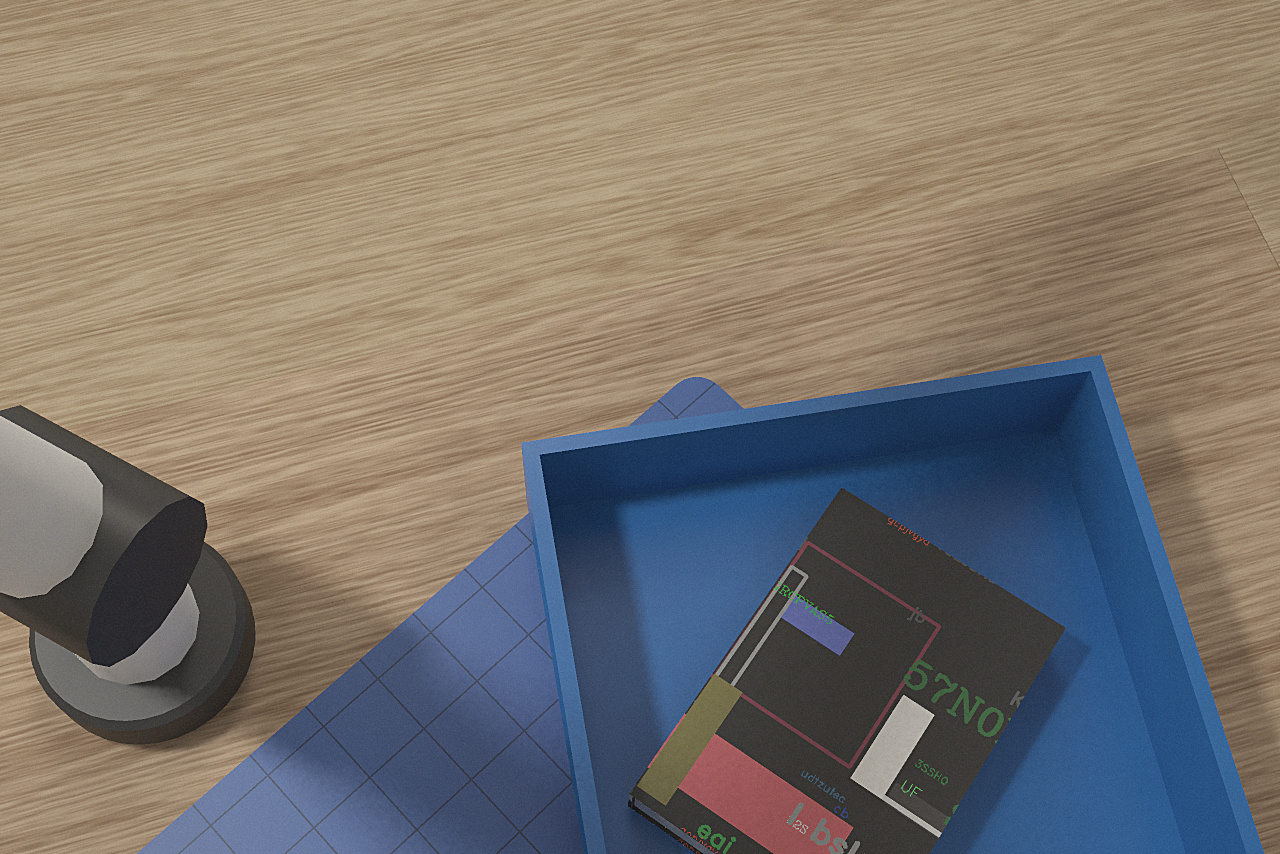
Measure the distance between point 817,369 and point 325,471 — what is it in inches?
10.89

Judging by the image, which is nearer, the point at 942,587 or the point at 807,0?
the point at 942,587

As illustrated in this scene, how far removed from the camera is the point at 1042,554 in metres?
0.884

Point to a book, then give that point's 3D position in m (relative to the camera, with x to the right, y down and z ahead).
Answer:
[849,700], at (0.103, 0.134, 0.818)

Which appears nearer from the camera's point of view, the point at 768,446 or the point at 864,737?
the point at 864,737

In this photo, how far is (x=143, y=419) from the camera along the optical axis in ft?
2.975

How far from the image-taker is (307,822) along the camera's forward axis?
81.8 centimetres

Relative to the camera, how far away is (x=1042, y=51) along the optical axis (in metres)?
2.008

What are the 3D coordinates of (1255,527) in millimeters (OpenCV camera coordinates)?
(332, 54, 898)

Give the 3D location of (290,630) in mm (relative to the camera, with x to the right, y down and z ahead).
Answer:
(-180, 105, 860)

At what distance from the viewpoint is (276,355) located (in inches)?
71.28

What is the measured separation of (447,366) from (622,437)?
5.69 inches

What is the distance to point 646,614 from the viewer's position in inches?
34.02

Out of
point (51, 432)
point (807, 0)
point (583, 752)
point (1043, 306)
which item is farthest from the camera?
point (807, 0)

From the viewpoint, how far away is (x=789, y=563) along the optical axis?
848 mm

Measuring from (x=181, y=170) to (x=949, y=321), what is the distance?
3.972 ft

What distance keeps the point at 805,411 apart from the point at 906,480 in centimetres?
9.6

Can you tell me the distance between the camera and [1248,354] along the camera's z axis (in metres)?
0.942
